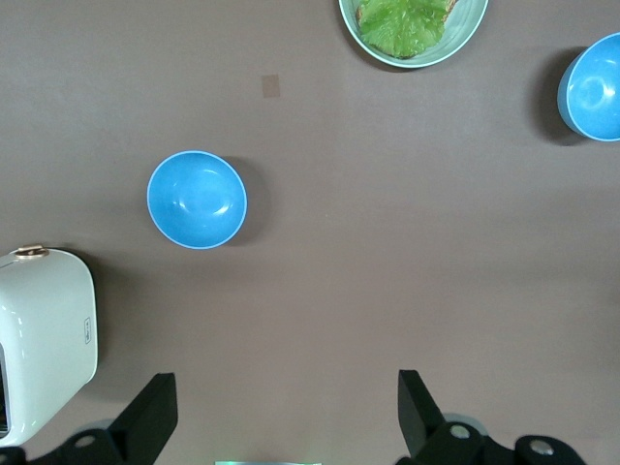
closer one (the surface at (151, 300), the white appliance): The white appliance
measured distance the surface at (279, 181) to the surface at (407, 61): 9.5 in
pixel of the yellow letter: Not in this picture
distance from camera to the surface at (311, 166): 21.8 in
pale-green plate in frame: 1
